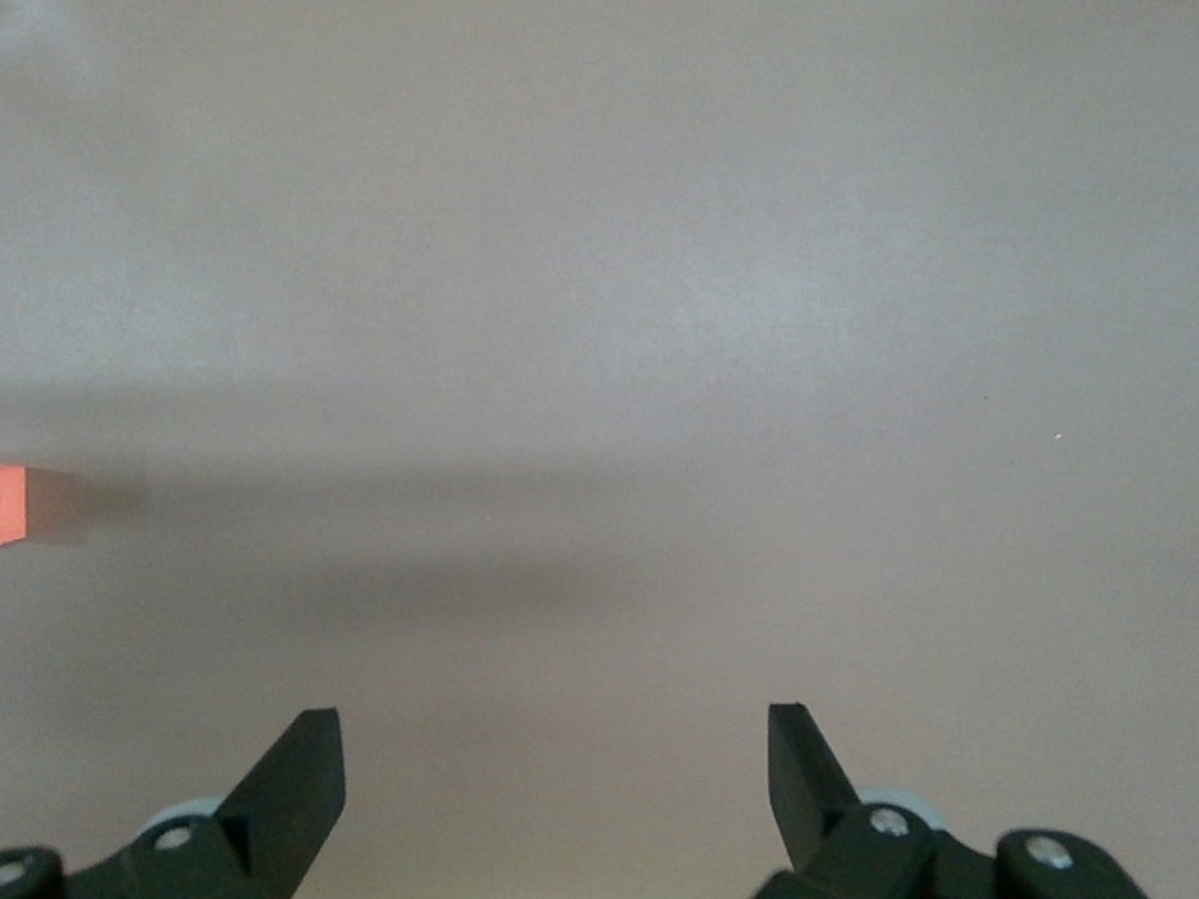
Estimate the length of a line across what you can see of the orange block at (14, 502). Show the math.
Actual span ≈ 6.2 cm
Edge pixels: (14, 467), (14, 540)
Apparent span = 540 - 467 = 73 px
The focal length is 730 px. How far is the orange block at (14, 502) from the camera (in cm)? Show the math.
Distance = focal length × actual span / apparent span = 730 × 6.2 / 73 = 62.0 cm
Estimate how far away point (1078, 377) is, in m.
0.572
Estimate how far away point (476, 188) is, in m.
0.580
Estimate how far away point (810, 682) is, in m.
0.607
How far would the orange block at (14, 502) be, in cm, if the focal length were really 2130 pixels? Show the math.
Distance = focal length × actual span / apparent span = 2130 × 6.2 / 73 = 180.9 cm
